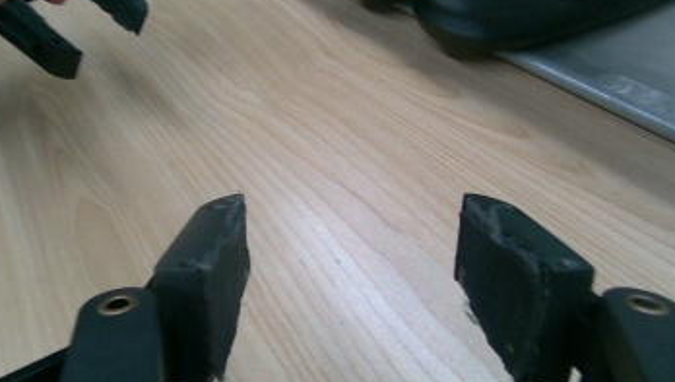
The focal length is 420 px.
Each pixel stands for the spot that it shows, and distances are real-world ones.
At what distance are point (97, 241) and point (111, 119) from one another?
10.8 cm

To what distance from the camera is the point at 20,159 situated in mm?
284

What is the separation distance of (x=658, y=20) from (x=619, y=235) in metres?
0.168

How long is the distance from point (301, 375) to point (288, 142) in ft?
0.453

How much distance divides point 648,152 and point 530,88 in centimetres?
7.2

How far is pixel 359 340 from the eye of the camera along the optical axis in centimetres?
18.1

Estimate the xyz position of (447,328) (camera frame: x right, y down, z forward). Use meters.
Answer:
(0.047, 0.059, 0.180)

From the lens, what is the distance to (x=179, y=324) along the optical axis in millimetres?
69

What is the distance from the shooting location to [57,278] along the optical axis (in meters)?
0.220

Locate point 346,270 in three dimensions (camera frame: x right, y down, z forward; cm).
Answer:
(0.4, 3.8, 20.3)

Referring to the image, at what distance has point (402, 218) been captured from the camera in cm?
21.7

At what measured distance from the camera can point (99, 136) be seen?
288mm

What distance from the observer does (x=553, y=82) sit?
258mm

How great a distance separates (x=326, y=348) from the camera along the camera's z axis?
0.593 ft

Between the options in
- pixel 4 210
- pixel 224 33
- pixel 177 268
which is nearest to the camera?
pixel 177 268

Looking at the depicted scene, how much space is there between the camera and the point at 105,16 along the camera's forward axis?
39.5 cm

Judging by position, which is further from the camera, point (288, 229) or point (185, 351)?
point (288, 229)

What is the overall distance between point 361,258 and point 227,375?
80 mm

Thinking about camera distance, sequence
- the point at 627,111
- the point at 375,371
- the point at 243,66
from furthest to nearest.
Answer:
the point at 243,66, the point at 627,111, the point at 375,371

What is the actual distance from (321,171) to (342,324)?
0.091 meters

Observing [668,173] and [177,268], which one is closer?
[177,268]

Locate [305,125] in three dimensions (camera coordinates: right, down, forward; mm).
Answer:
(-20, -41, 267)

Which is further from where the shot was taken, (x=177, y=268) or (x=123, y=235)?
(x=123, y=235)
